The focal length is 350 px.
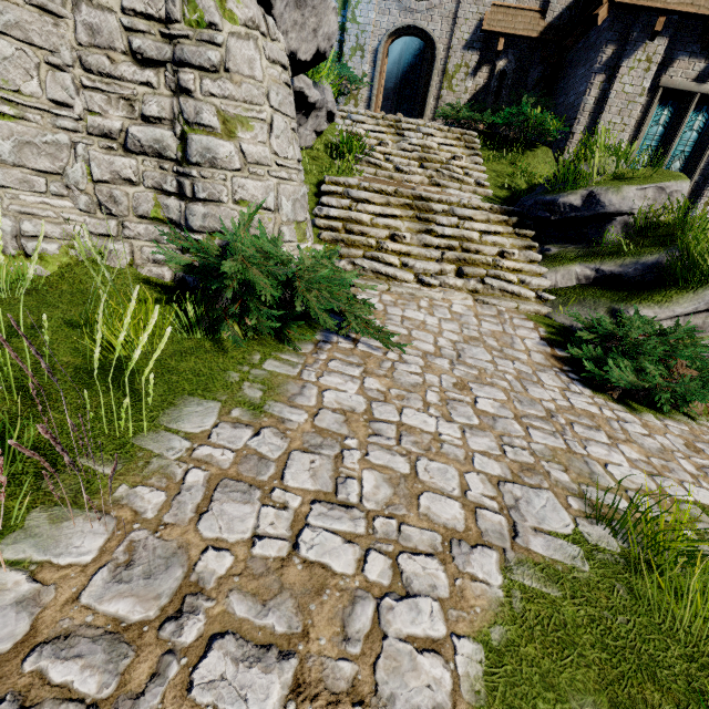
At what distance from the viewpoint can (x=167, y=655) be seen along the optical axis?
4.75 feet

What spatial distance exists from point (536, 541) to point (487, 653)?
900 millimetres

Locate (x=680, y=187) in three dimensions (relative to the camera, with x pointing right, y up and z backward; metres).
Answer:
(6.63, 3.39, -7.20)

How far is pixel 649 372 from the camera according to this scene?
5023 millimetres

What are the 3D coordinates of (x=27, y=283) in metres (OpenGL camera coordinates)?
(-2.15, 0.47, -2.33)

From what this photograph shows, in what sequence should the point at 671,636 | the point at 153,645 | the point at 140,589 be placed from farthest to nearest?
the point at 671,636 → the point at 140,589 → the point at 153,645

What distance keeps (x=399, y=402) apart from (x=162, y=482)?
84.7 inches

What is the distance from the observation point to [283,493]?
2.27 metres

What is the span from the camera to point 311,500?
7.48 ft

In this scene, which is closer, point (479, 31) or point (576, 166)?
point (576, 166)

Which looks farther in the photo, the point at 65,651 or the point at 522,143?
the point at 522,143

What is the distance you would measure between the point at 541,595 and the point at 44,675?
7.79ft

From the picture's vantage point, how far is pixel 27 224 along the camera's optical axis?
4250 millimetres

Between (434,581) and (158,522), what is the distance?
1.55 metres

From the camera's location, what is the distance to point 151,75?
418 cm

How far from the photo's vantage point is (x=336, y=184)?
25.9 feet

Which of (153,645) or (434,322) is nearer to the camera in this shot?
(153,645)

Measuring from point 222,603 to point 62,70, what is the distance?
5.73 metres

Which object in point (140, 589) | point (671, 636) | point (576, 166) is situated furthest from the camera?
point (576, 166)

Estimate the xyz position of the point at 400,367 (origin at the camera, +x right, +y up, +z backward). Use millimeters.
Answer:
(549, -152, -4234)

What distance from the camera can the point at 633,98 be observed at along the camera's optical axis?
10.3m

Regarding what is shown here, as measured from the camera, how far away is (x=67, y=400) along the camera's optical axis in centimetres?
260

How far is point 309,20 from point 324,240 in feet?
10.5
